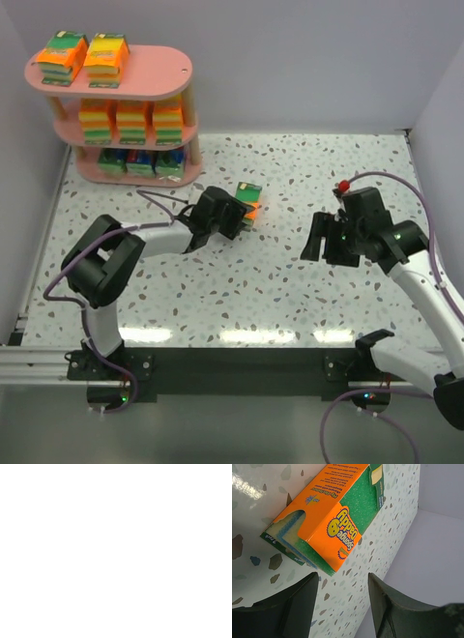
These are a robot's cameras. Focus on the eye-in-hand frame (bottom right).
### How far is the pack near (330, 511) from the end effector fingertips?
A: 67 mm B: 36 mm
A

